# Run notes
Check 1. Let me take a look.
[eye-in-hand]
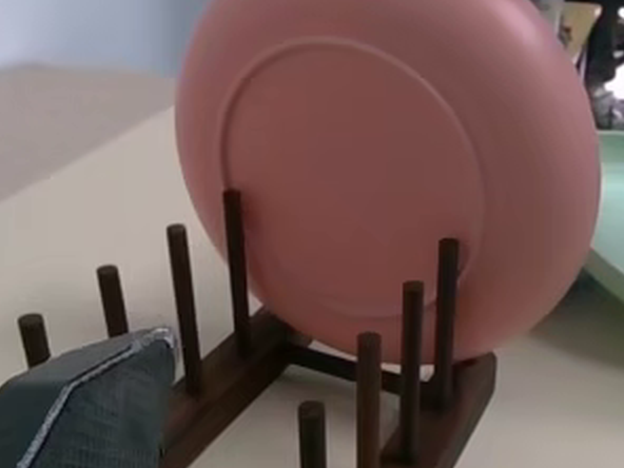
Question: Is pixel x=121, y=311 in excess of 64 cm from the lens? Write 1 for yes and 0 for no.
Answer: 0

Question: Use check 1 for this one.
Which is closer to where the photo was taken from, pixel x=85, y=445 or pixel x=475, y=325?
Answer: Pixel x=85, y=445.

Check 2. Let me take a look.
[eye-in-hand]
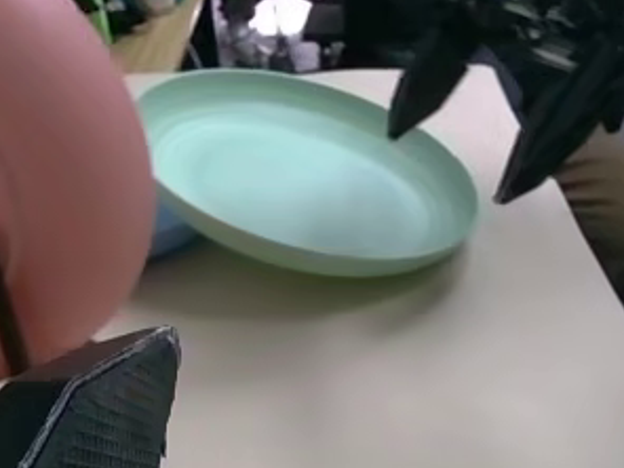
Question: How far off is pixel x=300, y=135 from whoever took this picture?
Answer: 54 cm.

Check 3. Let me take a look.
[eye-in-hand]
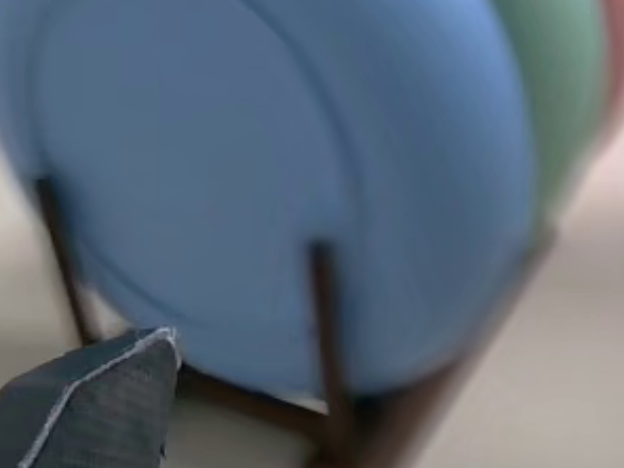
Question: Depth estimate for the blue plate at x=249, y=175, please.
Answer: 23 cm.

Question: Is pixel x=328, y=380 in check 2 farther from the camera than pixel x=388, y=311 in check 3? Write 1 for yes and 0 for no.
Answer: 1

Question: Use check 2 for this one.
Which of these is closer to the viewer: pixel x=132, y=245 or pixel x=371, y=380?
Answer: Pixel x=132, y=245.

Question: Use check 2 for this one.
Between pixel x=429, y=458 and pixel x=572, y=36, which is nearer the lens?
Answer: Pixel x=429, y=458.

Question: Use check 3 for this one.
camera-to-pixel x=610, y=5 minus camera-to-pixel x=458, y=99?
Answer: 10 cm.

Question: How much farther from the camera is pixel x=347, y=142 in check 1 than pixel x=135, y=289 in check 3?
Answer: 4 cm.

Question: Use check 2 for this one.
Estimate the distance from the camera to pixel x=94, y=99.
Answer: 26 cm.

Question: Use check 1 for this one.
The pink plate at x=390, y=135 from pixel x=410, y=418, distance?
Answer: 11 cm.

